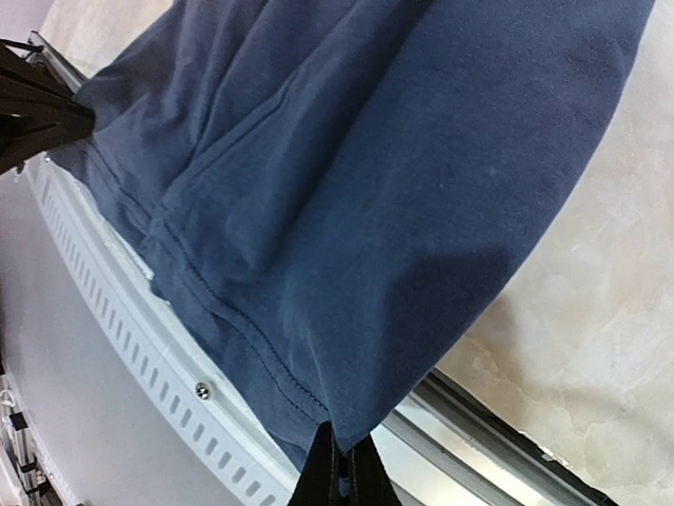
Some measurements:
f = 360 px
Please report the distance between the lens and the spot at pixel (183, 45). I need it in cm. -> about 15.9 cm
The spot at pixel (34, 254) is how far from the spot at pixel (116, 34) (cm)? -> about 23.7 cm
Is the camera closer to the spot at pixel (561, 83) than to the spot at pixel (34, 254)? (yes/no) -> yes
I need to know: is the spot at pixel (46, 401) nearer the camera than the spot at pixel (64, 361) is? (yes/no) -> no
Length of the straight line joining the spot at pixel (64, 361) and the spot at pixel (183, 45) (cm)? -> about 29.0 cm
